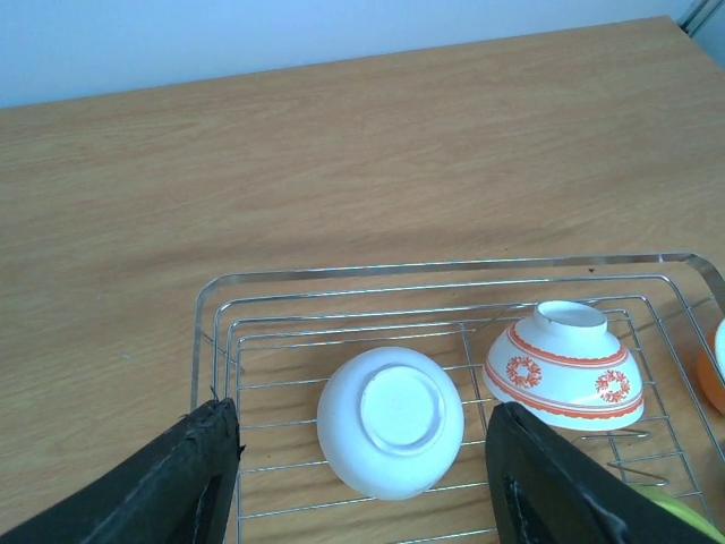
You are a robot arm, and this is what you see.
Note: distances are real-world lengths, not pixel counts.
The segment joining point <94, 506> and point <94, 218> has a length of 17.0 inches.
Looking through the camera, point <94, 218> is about 16.5 inches away.
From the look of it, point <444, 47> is 24.2 inches from the camera.
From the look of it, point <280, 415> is 14.2 inches from the camera.
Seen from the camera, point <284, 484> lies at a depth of 13.3 inches.
